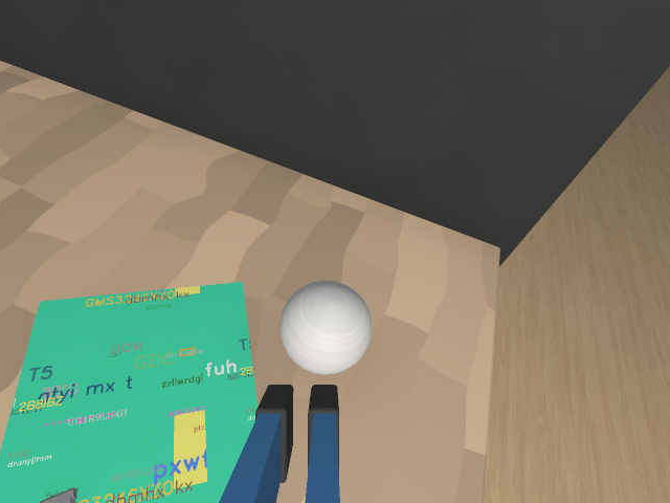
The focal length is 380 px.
Where along the depth axis is pixel (x=646, y=452), counting from the camera, in inches?

38.4

Would you say pixel (x=610, y=418) is behind the ball at (x=326, y=327), depth-wise, from the camera's view? (yes/no)

yes

What's the range from the camera to pixel (x=659, y=208), in inches?

68.2

